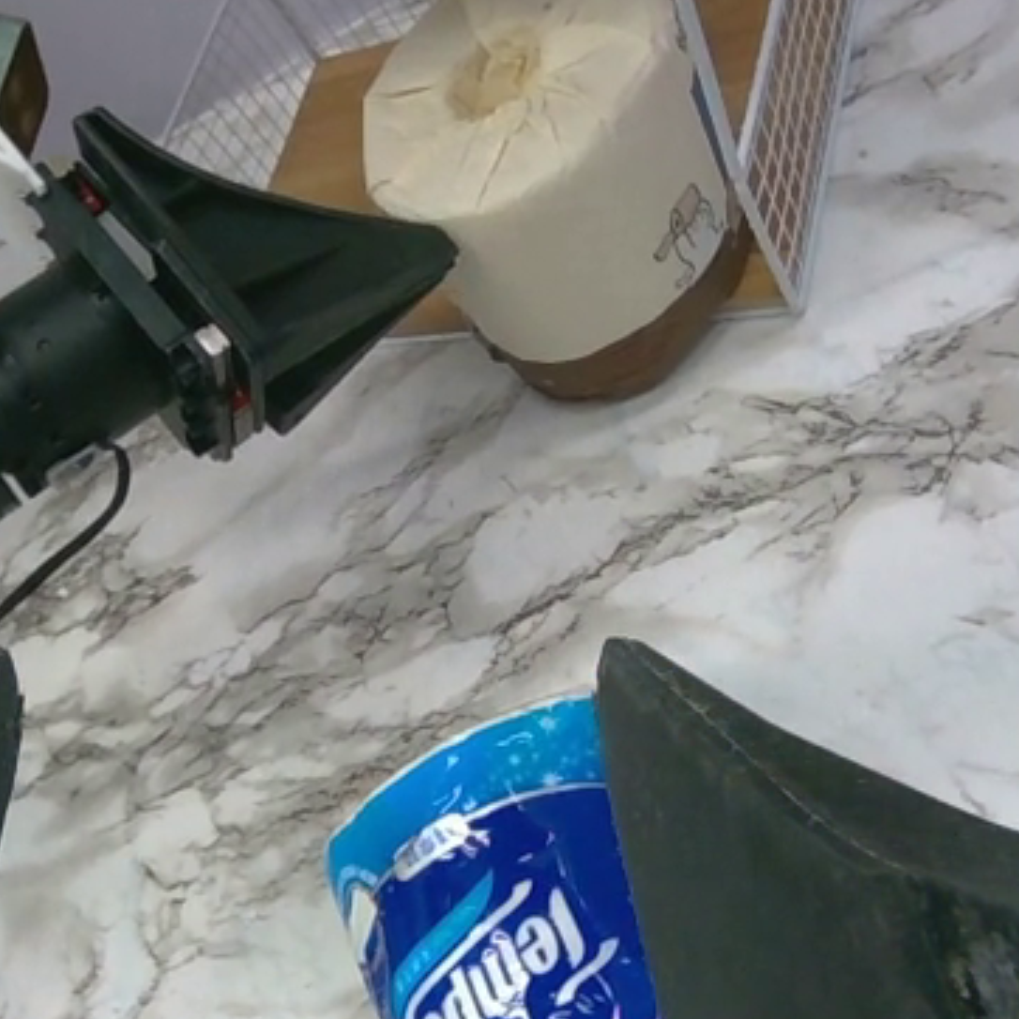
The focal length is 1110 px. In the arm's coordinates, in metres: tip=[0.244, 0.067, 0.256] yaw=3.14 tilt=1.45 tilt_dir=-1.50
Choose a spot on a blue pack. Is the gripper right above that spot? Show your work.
Blue pack: pixel (474, 874)
Where the gripper would land: (771, 956)
Offset right in the picture ≈ -0.045 m
Offset up in the picture ≈ 0.009 m
Picture right, in the arm's axes = (cos(yaw), sin(yaw)) = (cos(3.14), sin(3.14)) = (-1.000, 0.002)
Picture up, in the arm's axes = (-sin(yaw), cos(yaw)) = (-0.002, -1.000)
Move = offset right × picture right + offset up × picture up = -0.045 × (-1.000, 0.002) + 0.009 × (-0.002, -1.000) = (0.045, -0.009) m
New position = tip + move = (0.244, 0.067) + (0.045, -0.009) = (0.289, 0.058) m
Distance to move = √(0.045² + (-0.009)²) = 0.046 m
Lined up (within 0.02 m)? 0.046 ≥ 0.02, so no
